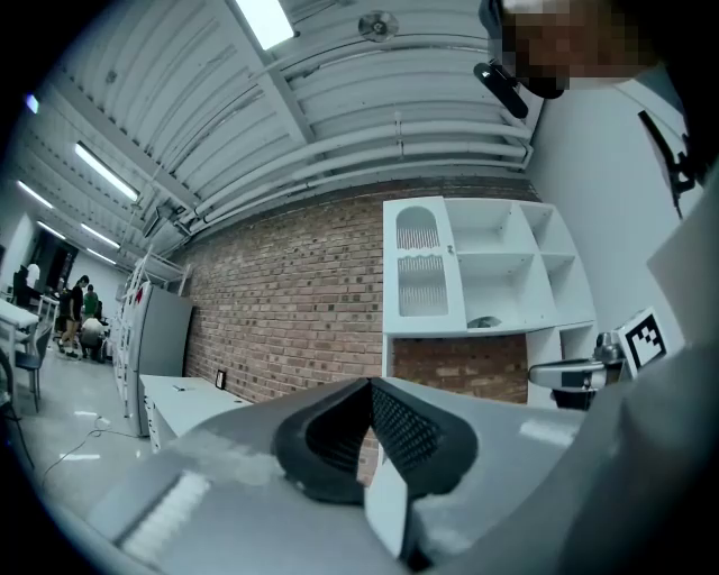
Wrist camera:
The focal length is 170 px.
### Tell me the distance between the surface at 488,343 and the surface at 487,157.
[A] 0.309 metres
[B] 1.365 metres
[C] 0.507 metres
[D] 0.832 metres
[B]

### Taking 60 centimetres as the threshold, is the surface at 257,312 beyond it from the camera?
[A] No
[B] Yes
[B]

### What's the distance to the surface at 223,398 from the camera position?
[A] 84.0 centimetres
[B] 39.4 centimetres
[A]

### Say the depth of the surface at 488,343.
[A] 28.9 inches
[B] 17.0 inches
[A]

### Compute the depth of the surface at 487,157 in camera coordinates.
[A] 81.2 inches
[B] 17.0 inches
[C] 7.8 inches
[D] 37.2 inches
[D]

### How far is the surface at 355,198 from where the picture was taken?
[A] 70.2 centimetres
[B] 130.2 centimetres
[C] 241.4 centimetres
[B]

